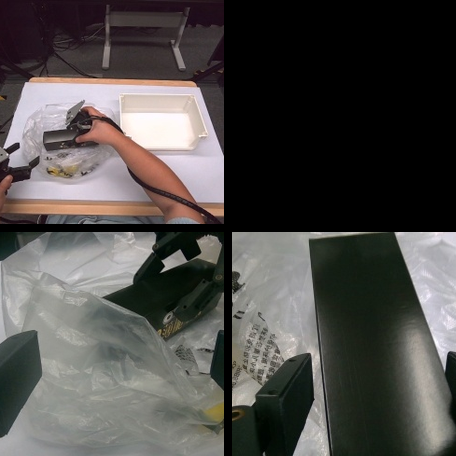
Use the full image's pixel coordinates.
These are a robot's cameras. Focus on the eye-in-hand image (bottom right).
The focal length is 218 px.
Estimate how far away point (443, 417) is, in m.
0.077
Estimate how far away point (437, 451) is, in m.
0.073
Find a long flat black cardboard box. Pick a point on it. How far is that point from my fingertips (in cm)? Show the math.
Where the fingertips would meet: at (377, 364), depth ≈ 11.2 cm
Long flat black cardboard box: at (374, 347), depth ≈ 8.8 cm
Ahead = object depth - fingertip depth = 8.8 - 11.2 = -2.4 cm
Right of the fingertips ≈ -0.3 cm
Down from the fingertips ≈ -0.8 cm
Straight-line distance = √(ahead² + right² + down²) = √((-2.4)² + (-0.3)² + (-0.8)²) = 2.5 cm
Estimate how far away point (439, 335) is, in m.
0.151
